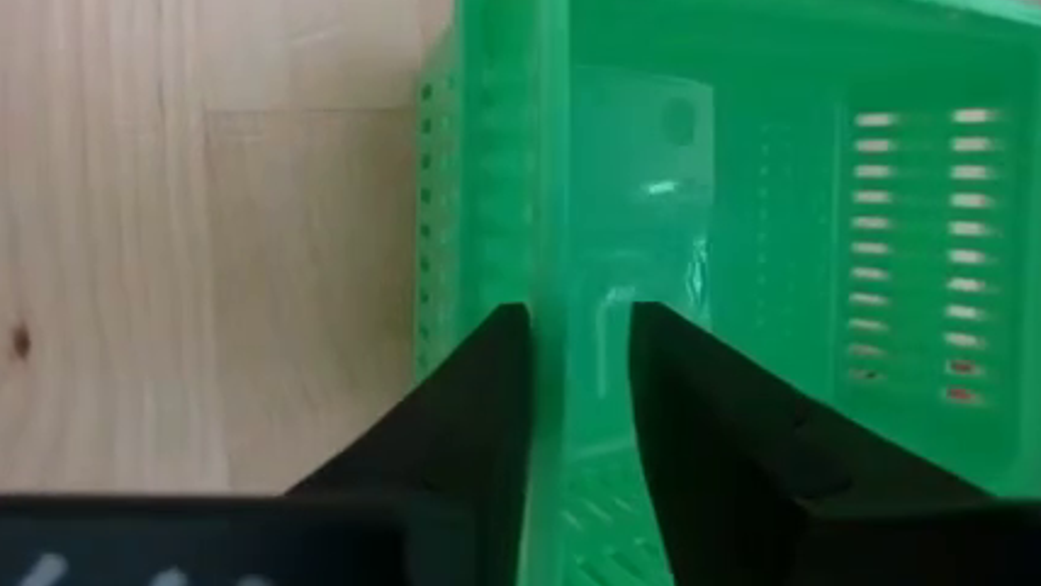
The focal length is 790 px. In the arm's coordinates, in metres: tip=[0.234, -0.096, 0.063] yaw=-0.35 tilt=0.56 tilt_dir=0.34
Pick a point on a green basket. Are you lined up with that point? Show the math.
Green basket: at (755, 125)
Spot straight below the gripper: (431, 283)
Offset right in the picture: about 0.089 m
Offset up in the picture: about 0.036 m
Picture right, in the arm's axes = (cos(yaw), sin(yaw)) = (cos(-0.35), sin(-0.35)) = (0.939, -0.343)
Picture up, in the arm's axes = (-sin(yaw), cos(yaw)) = (0.343, 0.939)
Move = offset right * picture right + offset up * picture up = 0.089 * (0.939, -0.343) + 0.036 * (0.343, 0.939) = (0.096, 0.003) m
New position = tip + move = (0.234, -0.096) + (0.096, 0.003) = (0.330, -0.093) m
Length of the move = sqrt(0.096^2 + 0.003^2) = 0.096 m
Lined up (within 0.02 m)? 0.096 >= 0.02, so no
